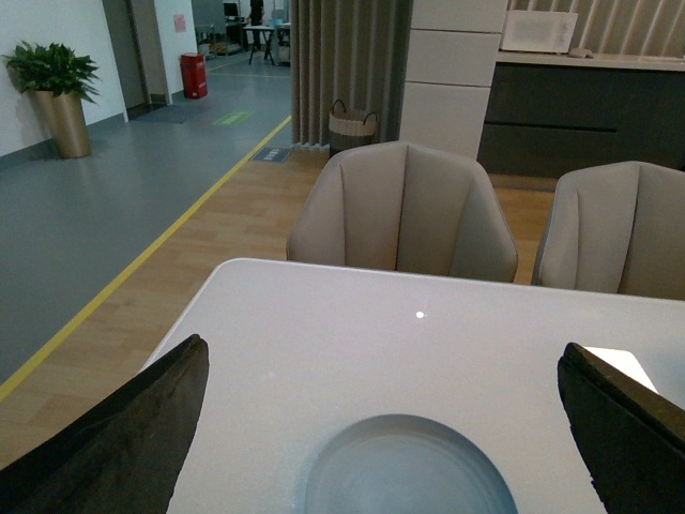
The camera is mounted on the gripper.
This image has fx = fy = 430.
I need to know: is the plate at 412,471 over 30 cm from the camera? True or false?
True.
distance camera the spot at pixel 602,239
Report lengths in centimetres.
Roughly 84.6 cm.
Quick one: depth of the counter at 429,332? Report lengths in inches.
Roughly 26.0 in.
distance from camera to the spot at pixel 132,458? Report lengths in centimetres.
Roughly 7.0 cm.
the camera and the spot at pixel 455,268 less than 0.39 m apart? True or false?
False.
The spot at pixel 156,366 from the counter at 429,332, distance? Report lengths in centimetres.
Roughly 60.7 cm.
